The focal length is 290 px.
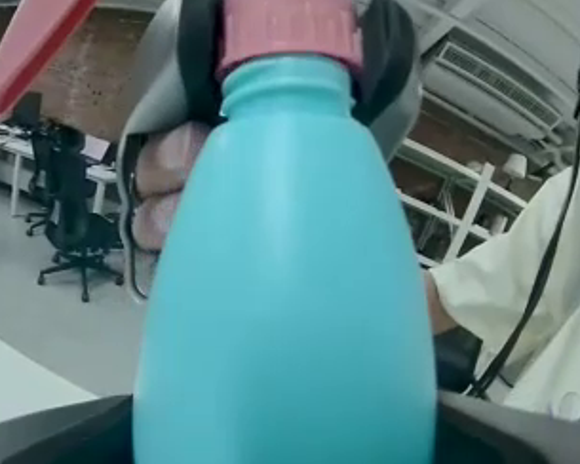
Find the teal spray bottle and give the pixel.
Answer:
(286, 337)

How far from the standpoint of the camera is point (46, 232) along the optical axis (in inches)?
67.25

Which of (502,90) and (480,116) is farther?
(480,116)

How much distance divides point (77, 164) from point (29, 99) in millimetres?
2177

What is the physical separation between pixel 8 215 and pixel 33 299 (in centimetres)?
167.5

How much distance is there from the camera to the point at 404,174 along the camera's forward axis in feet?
9.72

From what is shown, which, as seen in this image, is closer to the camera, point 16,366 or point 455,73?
point 16,366

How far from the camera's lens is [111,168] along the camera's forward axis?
108.70 inches

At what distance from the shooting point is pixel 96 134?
2.97 m

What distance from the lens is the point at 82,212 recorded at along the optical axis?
67.98 inches

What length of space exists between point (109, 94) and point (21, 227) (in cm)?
181.7

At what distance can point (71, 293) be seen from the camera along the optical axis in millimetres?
1833

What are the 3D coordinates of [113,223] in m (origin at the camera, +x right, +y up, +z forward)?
(-1.381, 0.084, 2.027)

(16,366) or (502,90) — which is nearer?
(16,366)

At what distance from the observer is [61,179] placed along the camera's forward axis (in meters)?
1.62

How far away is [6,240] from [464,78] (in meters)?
4.39

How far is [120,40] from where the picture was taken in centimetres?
281.2

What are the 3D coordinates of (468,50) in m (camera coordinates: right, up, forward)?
(1.394, 1.430, 1.877)
